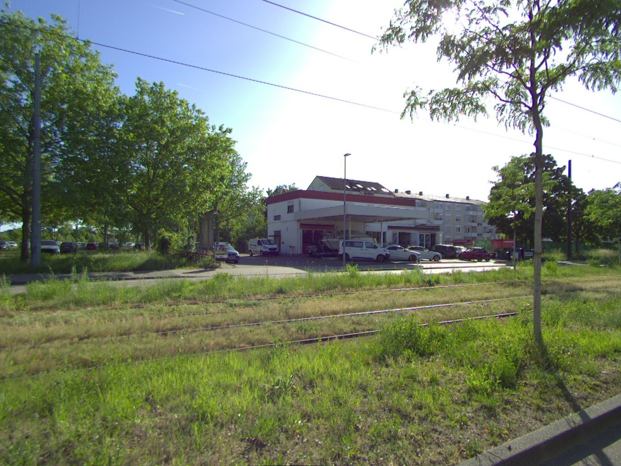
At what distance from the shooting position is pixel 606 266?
2298 centimetres

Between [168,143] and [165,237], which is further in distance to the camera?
[165,237]

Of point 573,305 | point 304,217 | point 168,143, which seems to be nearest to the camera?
point 573,305

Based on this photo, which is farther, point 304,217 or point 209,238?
point 304,217

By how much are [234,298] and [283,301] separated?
57.2 inches

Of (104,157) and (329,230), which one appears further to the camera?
(329,230)

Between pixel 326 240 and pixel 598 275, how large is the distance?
81.9ft

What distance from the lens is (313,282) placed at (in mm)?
12456

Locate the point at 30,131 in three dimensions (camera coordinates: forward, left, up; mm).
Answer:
(23953, 18138, 6304)

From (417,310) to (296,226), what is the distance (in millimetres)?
36434

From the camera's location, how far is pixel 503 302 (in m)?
9.13

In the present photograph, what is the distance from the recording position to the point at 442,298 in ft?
31.2

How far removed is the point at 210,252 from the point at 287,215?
19805mm

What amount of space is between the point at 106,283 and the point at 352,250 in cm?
2724

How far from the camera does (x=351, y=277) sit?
13.3m

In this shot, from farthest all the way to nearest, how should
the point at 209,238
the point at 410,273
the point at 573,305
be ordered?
the point at 209,238 → the point at 410,273 → the point at 573,305

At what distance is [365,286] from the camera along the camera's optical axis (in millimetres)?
11883

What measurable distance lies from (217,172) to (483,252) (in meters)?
31.2

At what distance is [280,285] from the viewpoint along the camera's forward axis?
1156 centimetres

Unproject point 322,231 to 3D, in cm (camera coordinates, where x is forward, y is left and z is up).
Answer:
(4553, -138, 13)

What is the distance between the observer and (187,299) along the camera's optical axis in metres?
8.72

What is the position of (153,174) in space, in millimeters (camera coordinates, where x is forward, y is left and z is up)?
(32464, 13658, 4866)

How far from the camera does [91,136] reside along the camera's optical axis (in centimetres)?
2167
